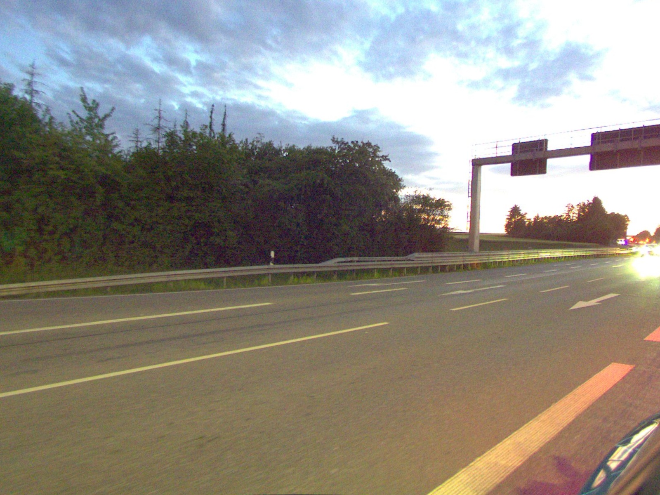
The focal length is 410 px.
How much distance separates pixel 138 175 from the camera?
17586 millimetres

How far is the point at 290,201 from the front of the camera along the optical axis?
22.5 metres

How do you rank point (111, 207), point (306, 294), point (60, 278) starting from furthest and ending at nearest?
point (111, 207) > point (60, 278) > point (306, 294)

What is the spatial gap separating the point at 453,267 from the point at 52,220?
2358 cm

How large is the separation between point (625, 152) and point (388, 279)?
57.2 ft

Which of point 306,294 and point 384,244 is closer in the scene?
point 306,294

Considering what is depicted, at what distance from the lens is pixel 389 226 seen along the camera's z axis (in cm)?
2832

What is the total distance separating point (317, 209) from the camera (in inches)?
891

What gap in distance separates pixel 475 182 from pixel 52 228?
2660 cm

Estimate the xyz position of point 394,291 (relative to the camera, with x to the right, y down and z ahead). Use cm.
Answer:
(208, 136, 1342)

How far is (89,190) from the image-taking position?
16760 millimetres

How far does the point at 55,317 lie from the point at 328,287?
855 centimetres

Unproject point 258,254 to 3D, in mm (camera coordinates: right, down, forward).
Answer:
(-3618, 330, 20453)

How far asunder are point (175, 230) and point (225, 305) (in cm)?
917

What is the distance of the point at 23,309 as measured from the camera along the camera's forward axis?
8584 mm

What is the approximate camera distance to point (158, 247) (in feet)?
55.9

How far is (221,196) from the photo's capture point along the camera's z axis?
771 inches

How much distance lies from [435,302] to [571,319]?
3093mm

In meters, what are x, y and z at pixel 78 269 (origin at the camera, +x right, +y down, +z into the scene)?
(-9.47, 0.83, 14.80)

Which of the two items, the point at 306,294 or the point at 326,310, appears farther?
the point at 306,294

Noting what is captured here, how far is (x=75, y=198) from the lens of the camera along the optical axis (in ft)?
50.8

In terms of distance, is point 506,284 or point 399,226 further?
point 399,226

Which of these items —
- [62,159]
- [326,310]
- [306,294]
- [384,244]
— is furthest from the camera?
[384,244]
